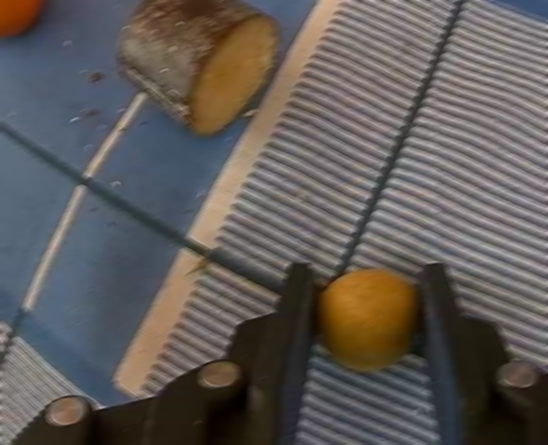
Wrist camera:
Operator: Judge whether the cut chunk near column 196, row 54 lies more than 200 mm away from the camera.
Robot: no
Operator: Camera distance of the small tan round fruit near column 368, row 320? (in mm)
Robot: 107 mm
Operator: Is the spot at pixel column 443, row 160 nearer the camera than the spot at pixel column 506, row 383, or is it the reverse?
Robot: the spot at pixel column 506, row 383
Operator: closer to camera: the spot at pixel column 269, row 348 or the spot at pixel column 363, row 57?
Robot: the spot at pixel column 269, row 348
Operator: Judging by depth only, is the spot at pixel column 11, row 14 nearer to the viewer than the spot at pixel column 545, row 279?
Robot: no
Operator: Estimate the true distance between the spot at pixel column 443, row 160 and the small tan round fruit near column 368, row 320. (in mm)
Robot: 48 mm
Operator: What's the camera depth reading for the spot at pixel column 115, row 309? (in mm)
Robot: 132 mm
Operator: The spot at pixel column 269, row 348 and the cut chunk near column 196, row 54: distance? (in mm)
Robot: 65 mm
